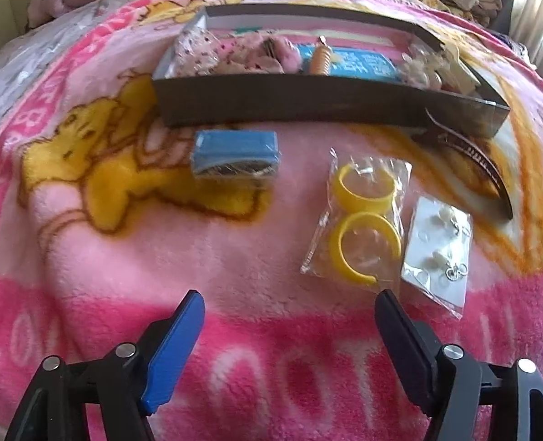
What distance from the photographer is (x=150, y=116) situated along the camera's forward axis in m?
0.19

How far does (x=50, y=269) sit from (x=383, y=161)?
200 millimetres

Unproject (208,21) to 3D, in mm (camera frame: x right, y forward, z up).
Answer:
(-88, 297, 263)

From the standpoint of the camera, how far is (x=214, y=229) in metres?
0.15

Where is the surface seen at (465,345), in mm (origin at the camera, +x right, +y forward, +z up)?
(105, 114, -68)

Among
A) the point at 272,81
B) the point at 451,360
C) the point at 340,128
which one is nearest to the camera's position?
the point at 451,360

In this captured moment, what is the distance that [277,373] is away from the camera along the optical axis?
111mm

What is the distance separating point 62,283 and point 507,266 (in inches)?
10.40

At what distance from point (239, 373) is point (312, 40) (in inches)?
13.43

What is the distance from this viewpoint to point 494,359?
0.11m

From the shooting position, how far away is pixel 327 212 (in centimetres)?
14.4

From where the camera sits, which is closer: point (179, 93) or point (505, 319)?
point (505, 319)

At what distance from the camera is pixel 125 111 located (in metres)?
0.20

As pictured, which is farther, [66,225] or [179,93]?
[179,93]

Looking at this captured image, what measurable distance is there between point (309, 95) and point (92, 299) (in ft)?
0.57

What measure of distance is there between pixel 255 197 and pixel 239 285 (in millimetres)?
52

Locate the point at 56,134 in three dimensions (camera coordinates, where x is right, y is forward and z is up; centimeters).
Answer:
(-21.2, 20.4, 8.4)

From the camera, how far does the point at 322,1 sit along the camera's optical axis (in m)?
0.44

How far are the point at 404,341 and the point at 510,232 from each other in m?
0.16

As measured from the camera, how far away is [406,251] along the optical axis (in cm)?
12.4

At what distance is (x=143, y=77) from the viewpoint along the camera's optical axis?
0.23 metres

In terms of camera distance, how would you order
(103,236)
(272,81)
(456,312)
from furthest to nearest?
(272,81) → (103,236) → (456,312)

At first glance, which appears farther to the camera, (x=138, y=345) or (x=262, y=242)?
(x=262, y=242)
